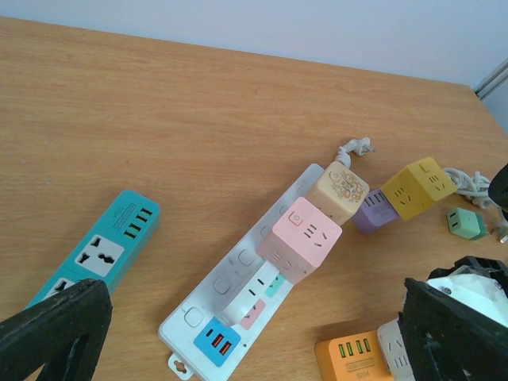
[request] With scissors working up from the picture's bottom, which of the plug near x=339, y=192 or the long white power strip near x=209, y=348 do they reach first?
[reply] the long white power strip
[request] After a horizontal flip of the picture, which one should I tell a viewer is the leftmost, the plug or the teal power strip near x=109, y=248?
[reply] the plug
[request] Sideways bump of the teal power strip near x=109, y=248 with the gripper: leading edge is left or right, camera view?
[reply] left
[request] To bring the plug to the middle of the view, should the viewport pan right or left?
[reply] right
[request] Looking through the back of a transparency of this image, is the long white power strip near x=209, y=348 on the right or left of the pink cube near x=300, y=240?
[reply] right
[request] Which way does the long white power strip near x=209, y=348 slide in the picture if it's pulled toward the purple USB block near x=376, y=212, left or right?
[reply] right
